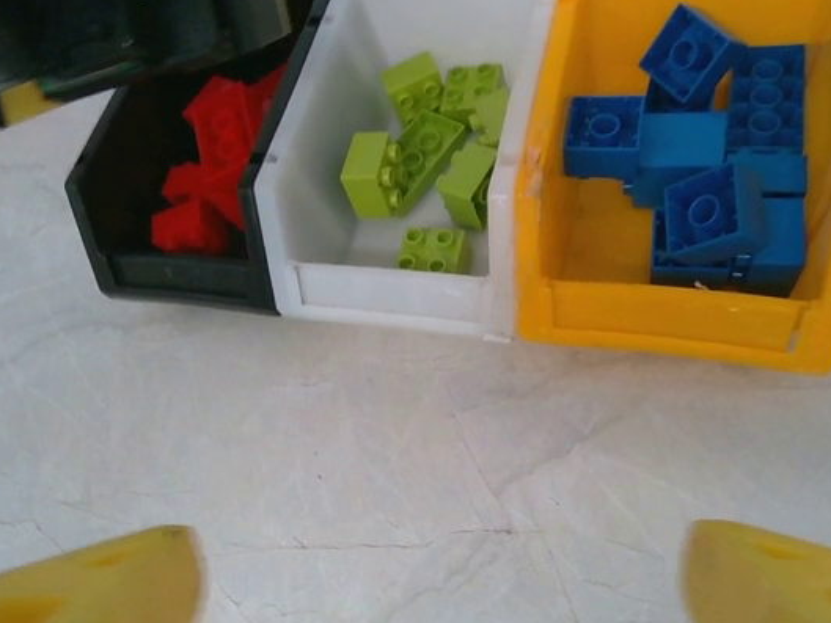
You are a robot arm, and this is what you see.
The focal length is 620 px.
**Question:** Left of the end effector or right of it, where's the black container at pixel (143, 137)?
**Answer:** Left

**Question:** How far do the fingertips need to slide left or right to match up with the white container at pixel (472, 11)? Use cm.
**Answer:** Right by 1.9 centimeters

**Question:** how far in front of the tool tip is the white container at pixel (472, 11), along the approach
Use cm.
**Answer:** 29.2 centimeters

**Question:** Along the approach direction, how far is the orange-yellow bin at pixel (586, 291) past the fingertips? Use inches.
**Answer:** 6.3 inches

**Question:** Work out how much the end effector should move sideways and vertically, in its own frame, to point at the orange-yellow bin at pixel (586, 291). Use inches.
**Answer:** Right by 2.4 inches, down by 1.0 inches

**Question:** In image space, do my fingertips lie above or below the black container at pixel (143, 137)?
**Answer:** Below

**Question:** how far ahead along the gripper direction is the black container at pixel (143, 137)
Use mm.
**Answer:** 299 millimeters

